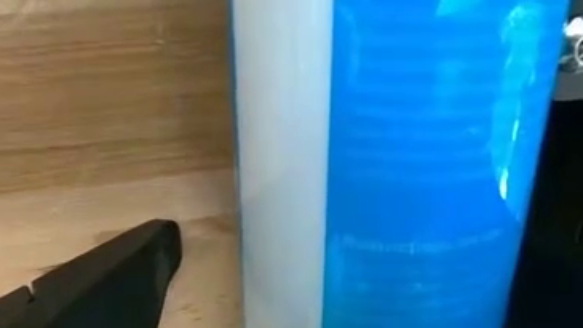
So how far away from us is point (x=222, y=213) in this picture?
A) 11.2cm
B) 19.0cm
A) 11.2cm

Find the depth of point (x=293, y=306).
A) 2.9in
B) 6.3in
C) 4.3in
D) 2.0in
A) 2.9in

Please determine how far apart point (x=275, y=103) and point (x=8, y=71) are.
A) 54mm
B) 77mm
A) 54mm

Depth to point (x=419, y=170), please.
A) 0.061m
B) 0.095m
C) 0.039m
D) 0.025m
A) 0.061m

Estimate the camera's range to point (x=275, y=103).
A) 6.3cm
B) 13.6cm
A) 6.3cm

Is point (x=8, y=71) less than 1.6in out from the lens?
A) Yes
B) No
B) No

